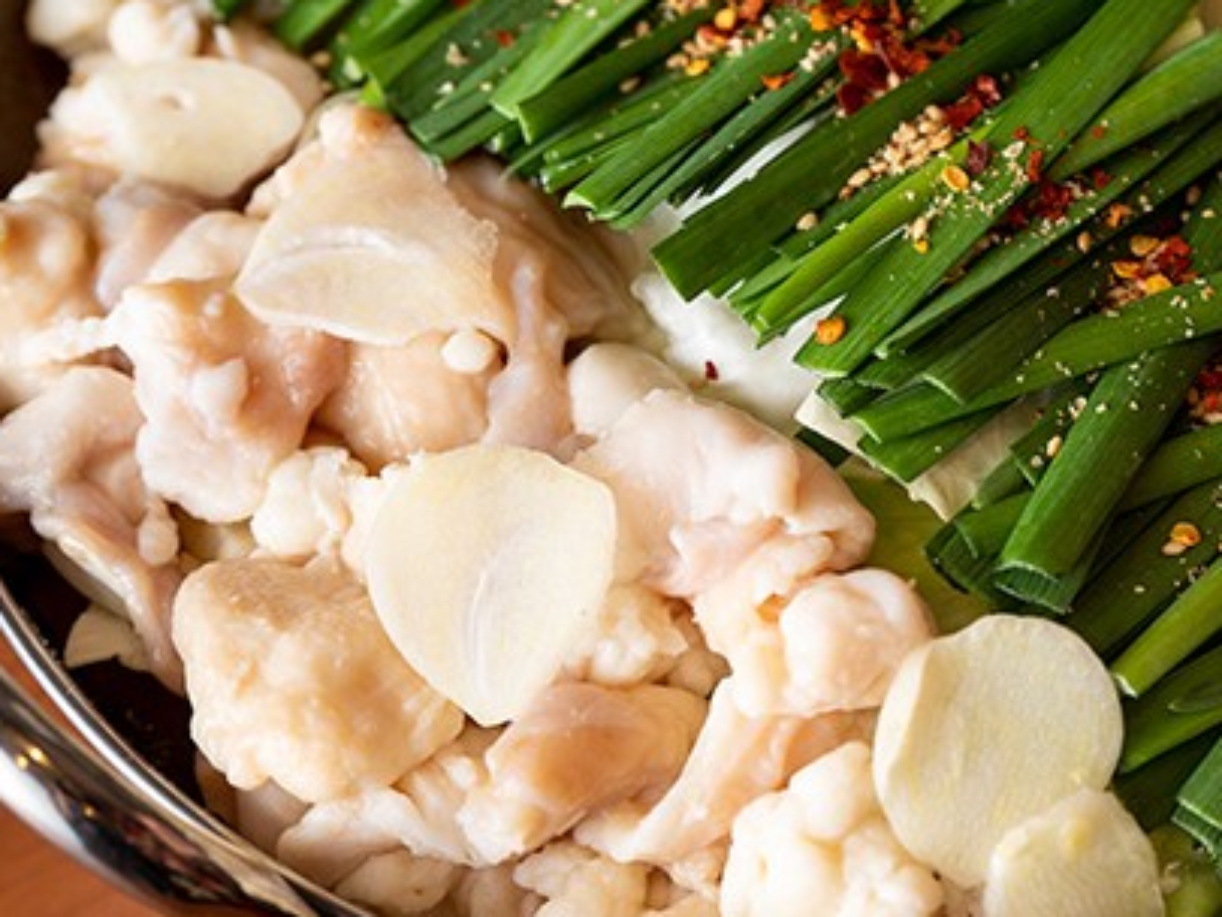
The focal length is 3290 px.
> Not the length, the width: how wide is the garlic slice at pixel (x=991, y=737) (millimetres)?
Around 23 millimetres.
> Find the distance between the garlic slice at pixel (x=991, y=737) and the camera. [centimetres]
Around 36.7 centimetres.
